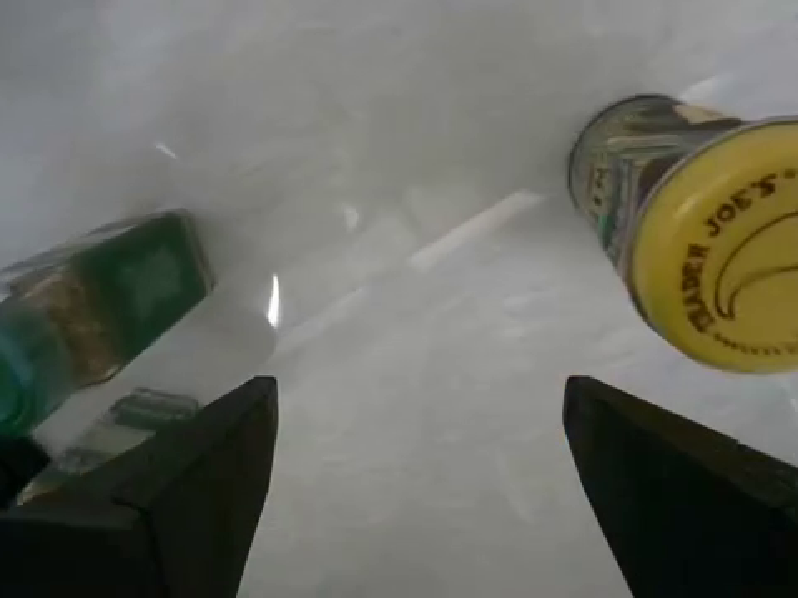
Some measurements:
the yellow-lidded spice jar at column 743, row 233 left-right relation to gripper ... Right
